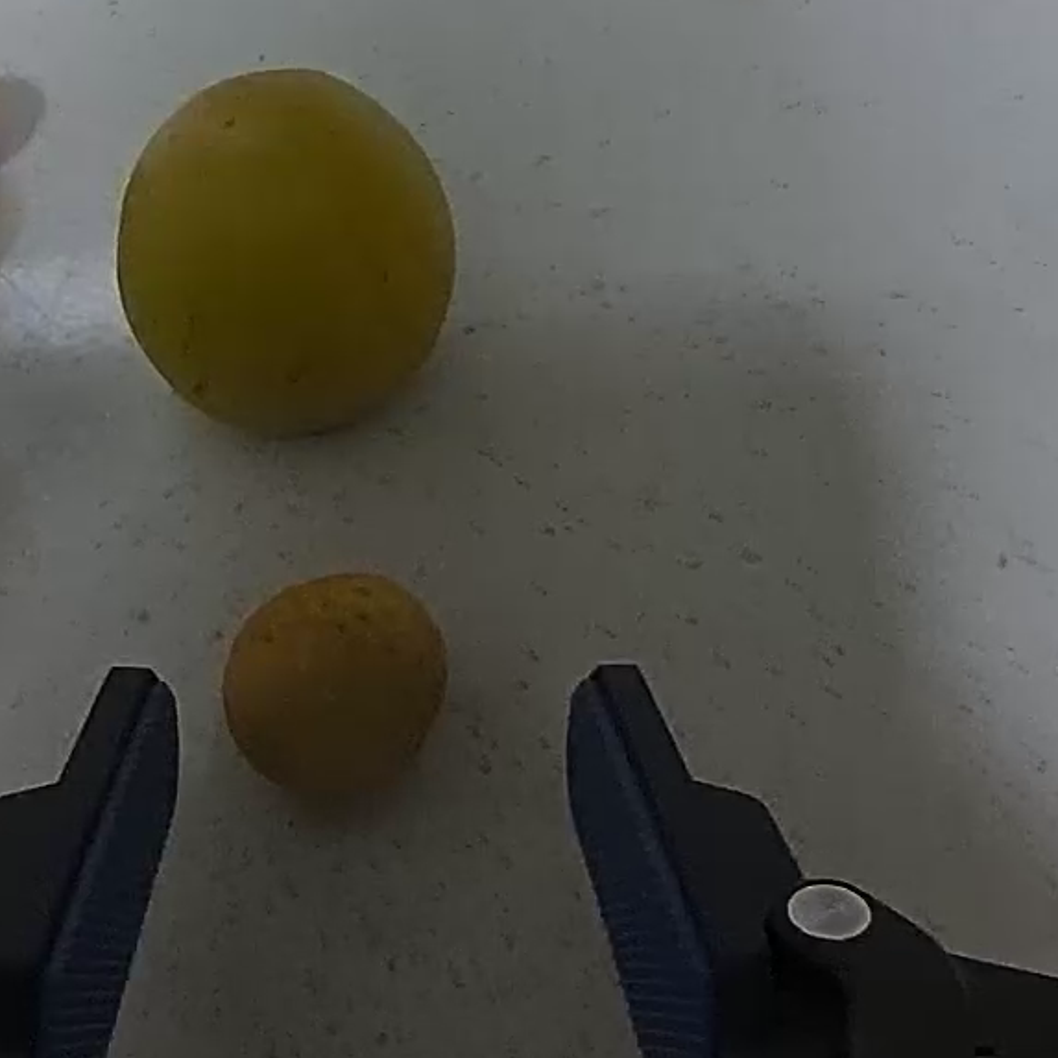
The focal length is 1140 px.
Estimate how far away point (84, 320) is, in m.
0.187
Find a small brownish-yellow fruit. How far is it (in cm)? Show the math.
Location: (333, 682)
Opposite edges: (265, 776), (405, 589)
Size in the image = √((405 - 265)² + (776 - 589)²) = 234 px
Physical size ≈ 2.8 cm
Distance from the camera = focal length × physical size / size in the image = 1140 × 2.8 / 234 = 13.6 cm
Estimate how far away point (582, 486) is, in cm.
16.3
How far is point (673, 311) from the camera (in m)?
0.182
